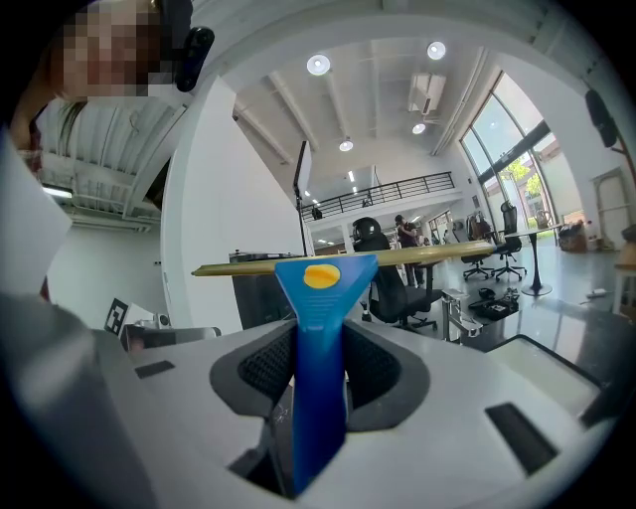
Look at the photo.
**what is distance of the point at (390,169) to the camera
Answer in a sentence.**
It's about 5.00 metres away.

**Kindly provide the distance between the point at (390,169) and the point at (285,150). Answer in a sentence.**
I'd say 4.03 metres.

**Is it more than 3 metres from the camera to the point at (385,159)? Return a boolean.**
true

